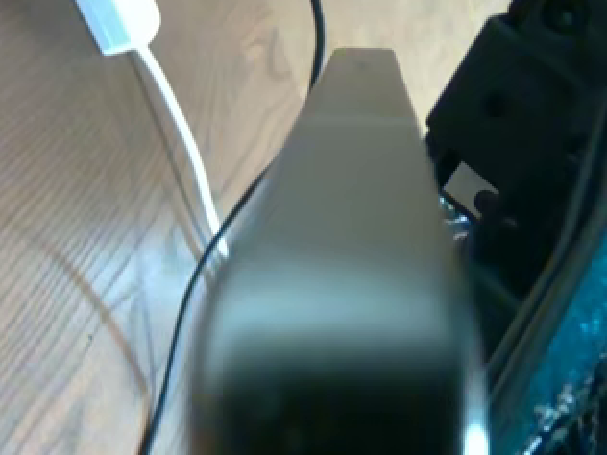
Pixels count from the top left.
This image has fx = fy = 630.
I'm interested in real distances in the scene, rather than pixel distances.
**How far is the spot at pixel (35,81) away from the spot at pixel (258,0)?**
About 0.479 metres.

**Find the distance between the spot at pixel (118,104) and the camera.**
About 0.407 metres.

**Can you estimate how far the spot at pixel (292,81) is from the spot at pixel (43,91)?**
About 0.540 metres.

